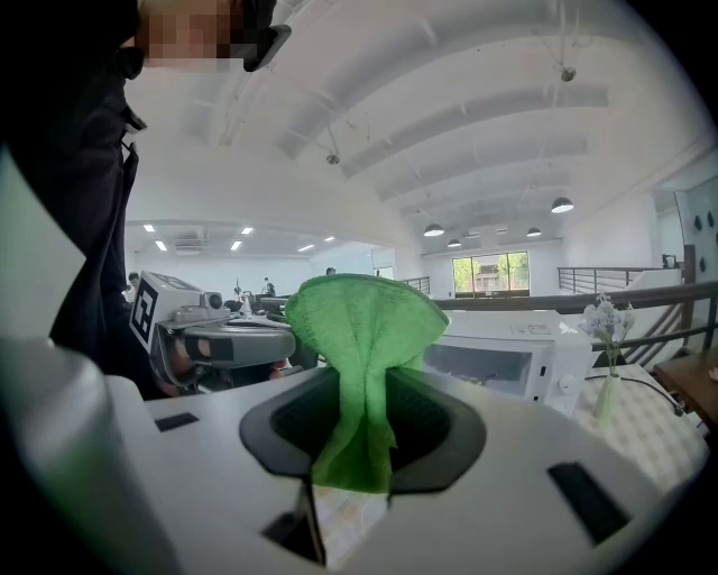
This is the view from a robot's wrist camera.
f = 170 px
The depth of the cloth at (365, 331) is 0.096 m.
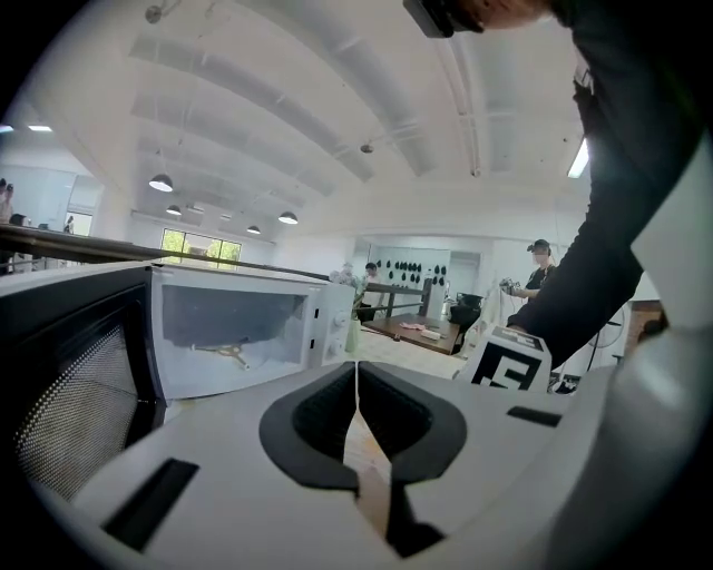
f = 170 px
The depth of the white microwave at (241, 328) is 0.445 m.
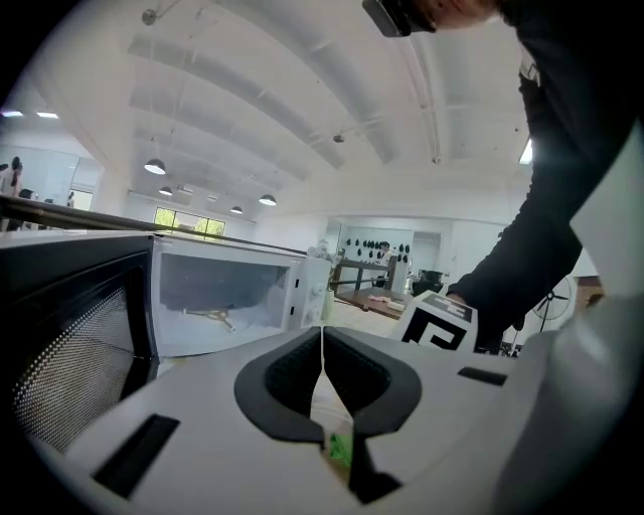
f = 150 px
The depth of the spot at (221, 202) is 5.245 m.
